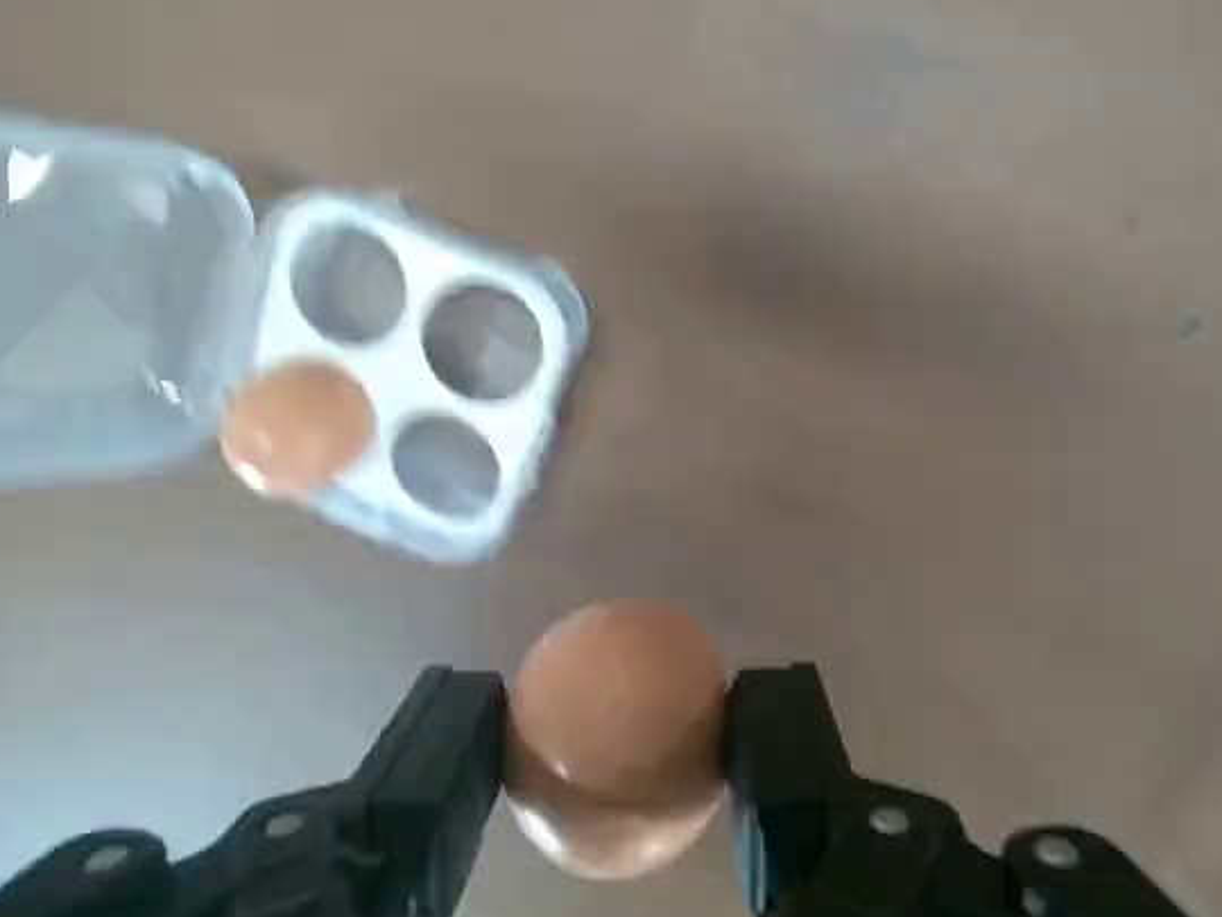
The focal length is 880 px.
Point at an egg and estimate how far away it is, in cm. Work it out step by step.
Position in the image: (299, 422)
Opposite edges: (242, 480), (348, 374)
Apparent span = √((348 - 242)² + (480 - 374)²) = 150 px
True span ≈ 4.5 cm
Distance from the camera = focal length · true span / apparent span = 880 · 4.5 / 150 = 26.4 cm
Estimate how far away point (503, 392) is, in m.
0.294
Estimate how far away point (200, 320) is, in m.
0.284
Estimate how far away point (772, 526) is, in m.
0.310
